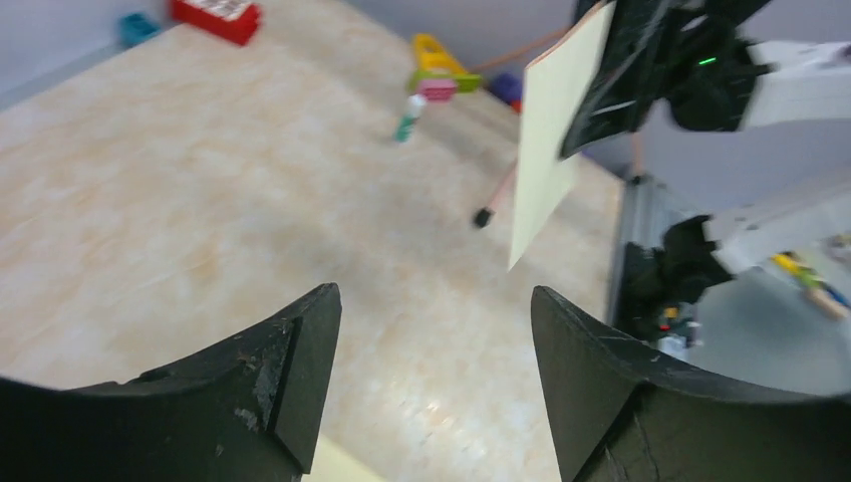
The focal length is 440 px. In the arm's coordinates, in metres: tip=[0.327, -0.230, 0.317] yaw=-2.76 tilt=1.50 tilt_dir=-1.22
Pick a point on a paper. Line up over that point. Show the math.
Paper: pixel (559, 72)
Going straight down, the gripper lands at: (315, 452)
Offset right in the image ≈ 0.062 m
Offset up in the image ≈ 0.131 m
Image right, in the arm's axes = (cos(yaw), sin(yaw)) = (cos(-2.76), sin(-2.76)) = (-0.928, -0.372)
Image up, in the arm's axes = (-sin(yaw), cos(yaw)) = (0.372, -0.928)
Move = offset right · image right + offset up · image up = 0.062 · (-0.928, -0.372) + 0.131 · (0.372, -0.928) = (-0.009, -0.145) m
Goal = tip + move = (0.327, -0.230) + (-0.009, -0.145) = (0.318, -0.375) m
Length of the move = √((-0.009)² + (-0.145)²) = 0.145 m
Lined up before moving (within 0.02 m)? 0.145 ≥ 0.02, so no
